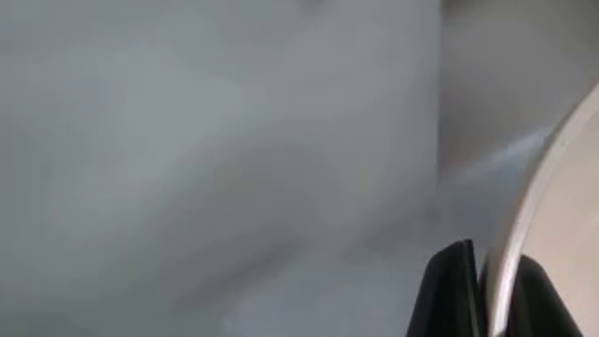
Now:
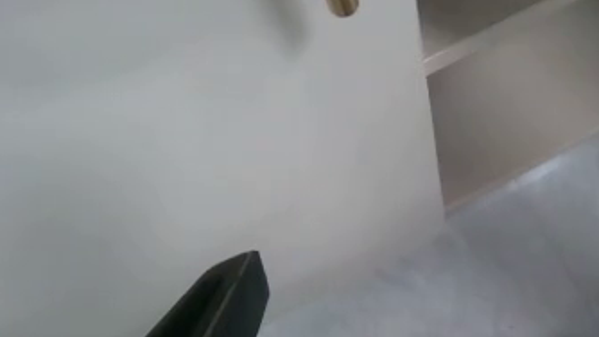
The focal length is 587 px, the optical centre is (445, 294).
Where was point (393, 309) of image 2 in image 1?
[378, 278]
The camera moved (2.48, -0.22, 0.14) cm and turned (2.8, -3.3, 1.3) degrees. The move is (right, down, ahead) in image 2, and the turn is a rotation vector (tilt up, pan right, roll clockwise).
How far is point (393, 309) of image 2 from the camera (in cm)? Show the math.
In image 1: (378, 278)
Lens distortion: small
With the camera's turn undone = (378, 278) rotated by (-2.8, 3.3, -1.3) degrees = (412, 308)
Parallax in x = 412 - 393 = 19 px
Pixels from centre = 412 - 445 = -33 px
Depth = (focal length * move right - pixels from centre * move ahead) / parallax = (587 * 2.48 - (-33) * 0.14) / 19 = (1455.76 - (-4.62)) / 19 = 1460.38 / 19 = 76.9 cm
